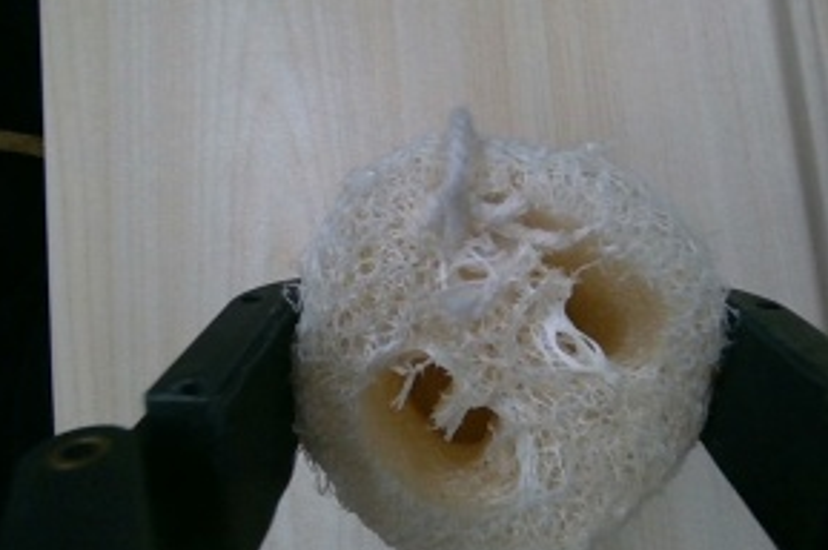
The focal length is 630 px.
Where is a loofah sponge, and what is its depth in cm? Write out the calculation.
Location: (511, 325)
Endpoints: (305, 299), (702, 403)
Size in pixels = √((702 − 305)² + (403 − 299)²) = 410 px
Physical size ≈ 5.3 cm
Distance = focal length × physical size ÷ size in pixels = 630 × 5.3 ÷ 410 = 8.1 cm
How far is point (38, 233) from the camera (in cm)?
29.4
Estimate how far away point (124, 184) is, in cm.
17.8
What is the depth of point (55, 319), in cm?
17.6
